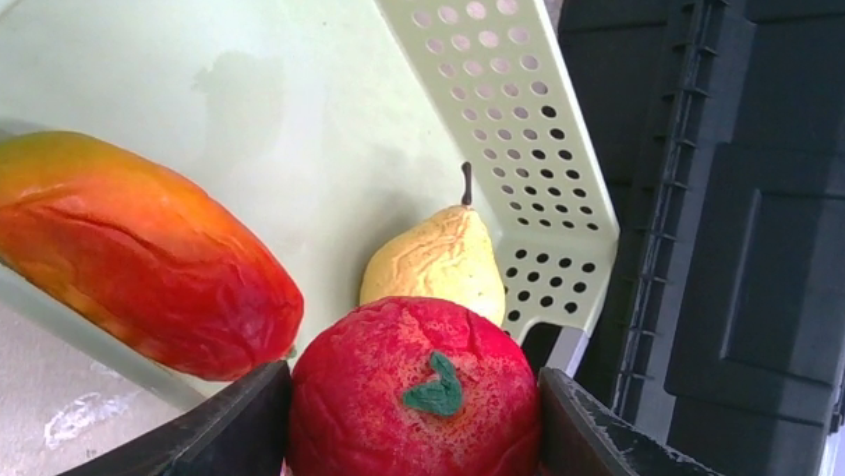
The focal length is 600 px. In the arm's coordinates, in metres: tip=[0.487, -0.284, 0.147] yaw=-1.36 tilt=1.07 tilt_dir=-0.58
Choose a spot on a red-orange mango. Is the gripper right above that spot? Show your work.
Red-orange mango: at (123, 253)
Going straight down, the gripper lands at: (241, 327)
Gap right in the image ≈ -0.032 m
Gap up in the image ≈ 0.026 m
Image right, in the arm's axes = (cos(yaw), sin(yaw)) = (cos(-1.36), sin(-1.36)) = (0.209, -0.978)
Image up, in the arm's axes = (-sin(yaw), cos(yaw)) = (0.978, 0.209)
Move = gap right × image right + gap up × image up = -0.032 × (0.209, -0.978) + 0.026 × (0.978, 0.209) = (0.019, 0.037) m
Goal = tip + move = (0.487, -0.284) + (0.019, 0.037) = (0.506, -0.247) m
Length of the move = √(0.019² + 0.037²) = 0.042 m
Lined up (within 0.02 m)? 0.042 ≥ 0.02, so no
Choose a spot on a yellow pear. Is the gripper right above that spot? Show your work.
Yellow pear: at (438, 261)
Going straight down, the gripper lands at: (241, 327)
Gap right in the image ≈ 0.106 m
Gap up in the image ≈ 0.009 m
Image right, in the arm's axes = (cos(yaw), sin(yaw)) = (cos(-1.36), sin(-1.36)) = (0.209, -0.978)
Image up, in the arm's axes = (-sin(yaw), cos(yaw)) = (0.978, 0.209)
Move = gap right × image right + gap up × image up = 0.106 × (0.209, -0.978) + 0.009 × (0.978, 0.209) = (0.031, -0.102) m
Goal = tip + move = (0.487, -0.284) + (0.031, -0.102) = (0.518, -0.386) m
Length of the move = √(0.031² + (-0.102)²) = 0.107 m
Lined up (within 0.02 m)? 0.107 ≥ 0.02, so no
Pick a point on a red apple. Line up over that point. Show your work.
Red apple: at (416, 429)
Going straight down, the gripper lands at: (241, 327)
Gap right in the image ≈ -0.023 m (measured parallel to the ground, though from here the point appears right of the landing spot)
Gap up in the image ≈ 0.000 m
Image right, in the arm's axes = (cos(yaw), sin(yaw)) = (cos(-1.36), sin(-1.36)) = (0.209, -0.978)
Image up, in the arm's axes = (-sin(yaw), cos(yaw)) = (0.978, 0.209)
Move = gap right × image right + gap up × image up = -0.023 × (0.209, -0.978) + 0.000 × (0.978, 0.209) = (-0.005, 0.022) m
Goal = tip + move = (0.487, -0.284) + (-0.005, 0.022) = (0.482, -0.262) m
Length of the move = √((-0.005)² + 0.022²) = 0.023 m
Lined up before moving (within 0.02 m)? 0.023 ≥ 0.02, so no
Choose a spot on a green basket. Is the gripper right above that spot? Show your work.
Green basket: at (96, 36)
Going straight down, the gripper lands at: (241, 327)
Gap right in the image ≈ -0.014 m
Gap up in the image ≈ 0.092 m
Image right, in the arm's axes = (cos(yaw), sin(yaw)) = (cos(-1.36), sin(-1.36)) = (0.209, -0.978)
Image up, in the arm's axes = (-sin(yaw), cos(yaw)) = (0.978, 0.209)
Move = gap right × image right + gap up × image up = -0.014 × (0.209, -0.978) + 0.092 × (0.978, 0.209) = (0.087, 0.033) m
Goal = tip + move = (0.487, -0.284) + (0.087, 0.033) = (0.574, -0.251) m
Length of the move = √(0.087² + 0.033²) = 0.093 m
Lined up (within 0.02 m)? 0.093 ≥ 0.02, so no
